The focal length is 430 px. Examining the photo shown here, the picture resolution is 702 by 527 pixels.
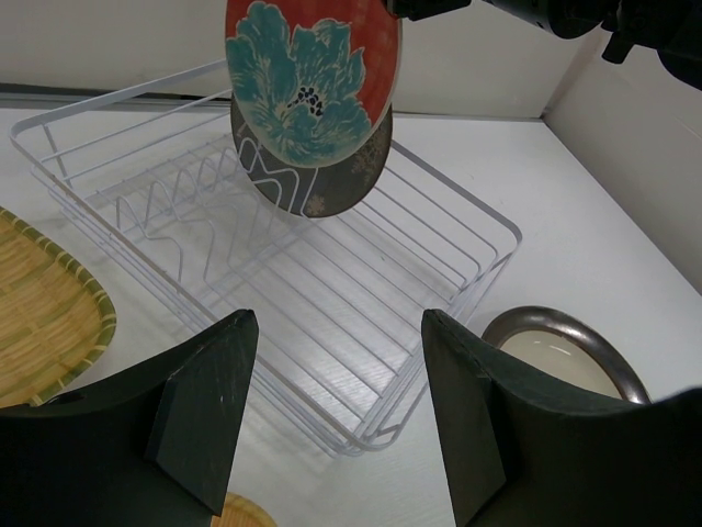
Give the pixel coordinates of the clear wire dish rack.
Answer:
(328,329)

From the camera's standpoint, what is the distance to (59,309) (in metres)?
0.375

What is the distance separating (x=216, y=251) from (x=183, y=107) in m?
0.256

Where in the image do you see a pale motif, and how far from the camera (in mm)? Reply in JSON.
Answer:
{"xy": [317, 205], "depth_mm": 496}

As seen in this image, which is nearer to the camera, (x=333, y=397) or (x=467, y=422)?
(x=467, y=422)

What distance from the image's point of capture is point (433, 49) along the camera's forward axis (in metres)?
0.731

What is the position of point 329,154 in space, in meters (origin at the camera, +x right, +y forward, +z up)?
(-0.023, 0.405, 0.109)

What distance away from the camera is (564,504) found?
0.189 feet

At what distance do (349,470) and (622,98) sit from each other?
2.764ft

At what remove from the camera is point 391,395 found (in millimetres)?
427

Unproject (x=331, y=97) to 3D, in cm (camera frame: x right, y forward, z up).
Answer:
(-1.9, 37.1, 15.0)

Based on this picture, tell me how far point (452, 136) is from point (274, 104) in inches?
17.75

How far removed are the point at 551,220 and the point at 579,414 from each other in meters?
0.728

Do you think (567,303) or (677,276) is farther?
(677,276)

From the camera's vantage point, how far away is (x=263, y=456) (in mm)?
363

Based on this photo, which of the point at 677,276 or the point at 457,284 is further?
the point at 677,276

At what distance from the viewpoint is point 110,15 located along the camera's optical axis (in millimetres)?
521

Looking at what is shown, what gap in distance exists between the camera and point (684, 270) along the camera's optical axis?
0.747 m

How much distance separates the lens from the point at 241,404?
0.131m
